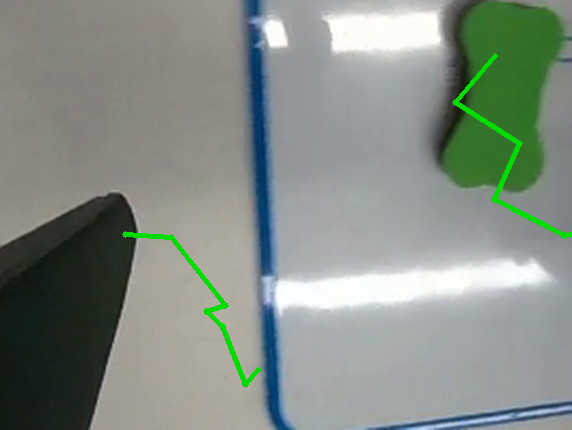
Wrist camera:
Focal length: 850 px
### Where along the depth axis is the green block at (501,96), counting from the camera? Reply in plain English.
From the viewpoint of this photo, the green block at (501,96) is 0.320 m away.

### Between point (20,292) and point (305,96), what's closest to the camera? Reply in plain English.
Between point (20,292) and point (305,96), the one closer to the camera is point (20,292).

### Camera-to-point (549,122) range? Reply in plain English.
The depth of point (549,122) is 0.337 m.

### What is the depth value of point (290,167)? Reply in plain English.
Point (290,167) lies at roughly 0.335 m from the camera.

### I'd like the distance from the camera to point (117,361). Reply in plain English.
Point (117,361) has a depth from the camera of 0.352 m.

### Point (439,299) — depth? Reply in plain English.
Relative to the camera, point (439,299) sits at a depth of 0.355 m.

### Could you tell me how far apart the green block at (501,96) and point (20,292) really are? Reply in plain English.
Going straight from the green block at (501,96) to point (20,292) covers 0.245 m.

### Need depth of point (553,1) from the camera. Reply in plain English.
Measured from the camera, point (553,1) is 0.324 m away.

